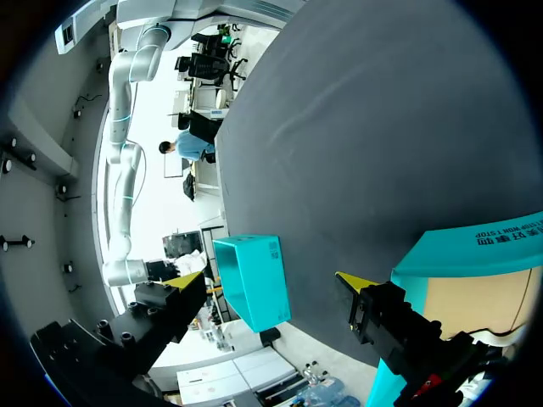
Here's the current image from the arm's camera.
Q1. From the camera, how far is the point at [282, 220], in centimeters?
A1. approx. 51.4 centimeters

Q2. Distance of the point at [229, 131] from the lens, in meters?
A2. approx. 0.851 meters

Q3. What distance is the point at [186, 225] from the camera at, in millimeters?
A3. approx. 2883 millimeters

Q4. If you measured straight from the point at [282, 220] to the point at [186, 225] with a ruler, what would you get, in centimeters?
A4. approx. 281.5 centimeters

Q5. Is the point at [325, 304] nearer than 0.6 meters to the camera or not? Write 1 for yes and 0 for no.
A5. 1

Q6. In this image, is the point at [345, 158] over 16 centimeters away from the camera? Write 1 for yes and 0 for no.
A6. 1

